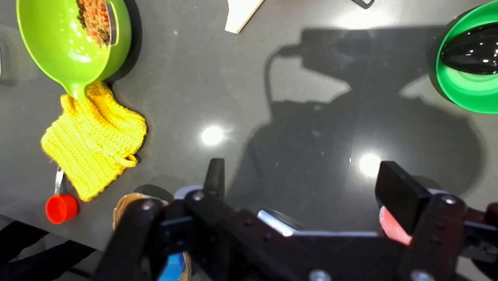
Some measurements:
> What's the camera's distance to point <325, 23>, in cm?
40.4 cm.
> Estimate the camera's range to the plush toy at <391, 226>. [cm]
39.8 cm.
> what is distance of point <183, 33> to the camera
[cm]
47.5 cm.
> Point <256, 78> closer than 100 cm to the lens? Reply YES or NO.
YES.
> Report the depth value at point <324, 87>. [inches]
16.8 in.
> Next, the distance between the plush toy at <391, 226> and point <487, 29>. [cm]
26.9 cm.
